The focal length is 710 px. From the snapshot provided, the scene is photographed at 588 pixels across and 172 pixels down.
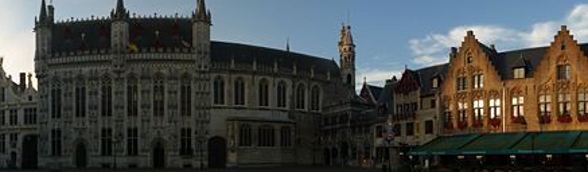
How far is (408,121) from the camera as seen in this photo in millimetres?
67352

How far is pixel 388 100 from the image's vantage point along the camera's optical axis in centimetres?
7564

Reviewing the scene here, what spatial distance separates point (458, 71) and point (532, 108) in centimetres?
742

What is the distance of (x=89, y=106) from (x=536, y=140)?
45.9m

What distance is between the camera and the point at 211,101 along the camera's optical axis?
7810 centimetres

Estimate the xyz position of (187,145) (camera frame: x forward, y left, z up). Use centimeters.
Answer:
(7641, 1148, -647)

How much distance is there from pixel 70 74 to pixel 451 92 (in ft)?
134

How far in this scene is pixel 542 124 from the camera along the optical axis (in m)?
55.5

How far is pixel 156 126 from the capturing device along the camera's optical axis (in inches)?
2990

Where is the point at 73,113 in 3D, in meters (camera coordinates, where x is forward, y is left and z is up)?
(76.71, 24.33, -3.05)

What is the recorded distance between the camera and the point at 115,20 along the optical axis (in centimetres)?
7728

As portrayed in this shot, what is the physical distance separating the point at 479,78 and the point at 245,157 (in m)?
29.1

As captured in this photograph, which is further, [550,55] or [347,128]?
[347,128]

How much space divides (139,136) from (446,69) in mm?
32224

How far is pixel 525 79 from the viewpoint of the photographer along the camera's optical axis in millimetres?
57092

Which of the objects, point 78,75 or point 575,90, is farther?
point 78,75

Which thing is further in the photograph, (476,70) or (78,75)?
(78,75)

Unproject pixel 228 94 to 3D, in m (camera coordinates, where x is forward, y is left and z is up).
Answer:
(79.32, 7.37, -0.97)

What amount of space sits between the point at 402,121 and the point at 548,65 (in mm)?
15614

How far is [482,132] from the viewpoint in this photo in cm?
5876

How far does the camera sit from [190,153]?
76199 millimetres
